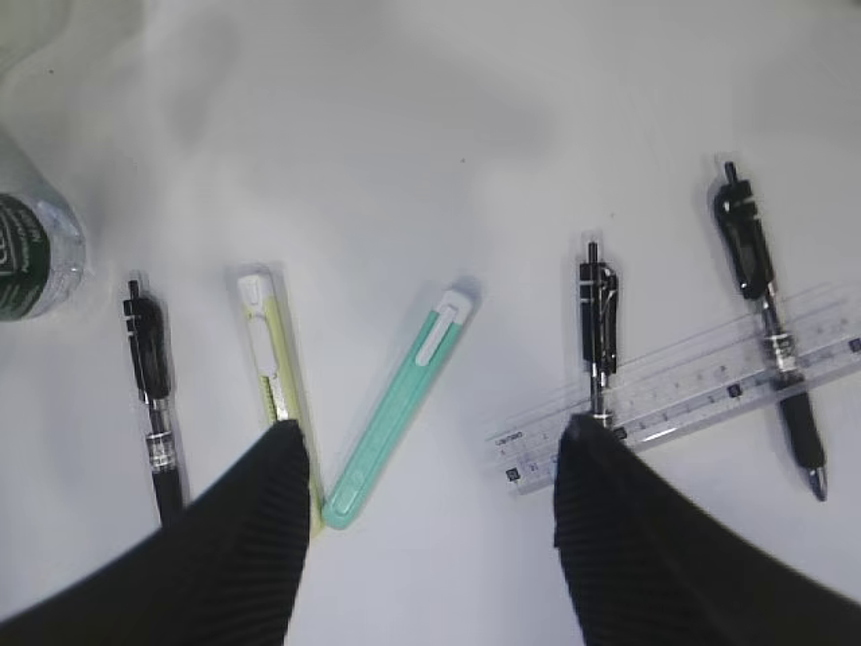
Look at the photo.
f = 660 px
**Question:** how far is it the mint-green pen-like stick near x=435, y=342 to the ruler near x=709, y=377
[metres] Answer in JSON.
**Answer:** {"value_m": 0.117}

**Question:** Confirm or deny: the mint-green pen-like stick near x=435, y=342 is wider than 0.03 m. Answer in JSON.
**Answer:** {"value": false}

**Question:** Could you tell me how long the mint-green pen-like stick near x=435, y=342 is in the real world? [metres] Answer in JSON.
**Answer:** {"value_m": 0.127}

